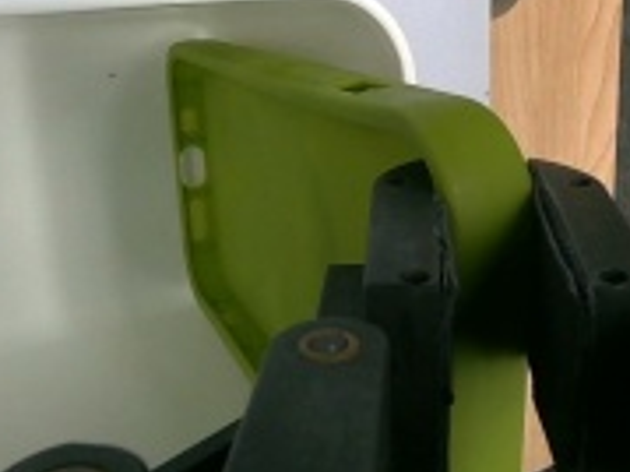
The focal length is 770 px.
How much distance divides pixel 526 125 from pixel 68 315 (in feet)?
0.648

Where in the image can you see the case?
(343, 195)

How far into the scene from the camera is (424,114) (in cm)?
9.3

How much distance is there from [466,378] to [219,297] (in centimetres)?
15.3

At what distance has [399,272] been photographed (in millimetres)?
77

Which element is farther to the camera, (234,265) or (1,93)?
(234,265)

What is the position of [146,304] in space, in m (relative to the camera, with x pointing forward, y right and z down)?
(0.239, -0.049, 0.020)

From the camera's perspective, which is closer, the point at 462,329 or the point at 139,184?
the point at 462,329

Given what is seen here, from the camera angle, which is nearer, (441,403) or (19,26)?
(441,403)

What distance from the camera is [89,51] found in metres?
0.215

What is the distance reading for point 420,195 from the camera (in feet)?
0.301

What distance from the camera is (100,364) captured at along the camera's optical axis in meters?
0.229

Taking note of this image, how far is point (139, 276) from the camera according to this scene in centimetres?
23.7

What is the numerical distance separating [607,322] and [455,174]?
1.00 inches

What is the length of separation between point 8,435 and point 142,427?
33 mm

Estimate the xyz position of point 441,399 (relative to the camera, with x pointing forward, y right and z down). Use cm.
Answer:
(7.8, 1.3, 1.6)

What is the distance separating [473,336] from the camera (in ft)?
0.297

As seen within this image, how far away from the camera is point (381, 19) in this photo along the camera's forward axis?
0.479 ft
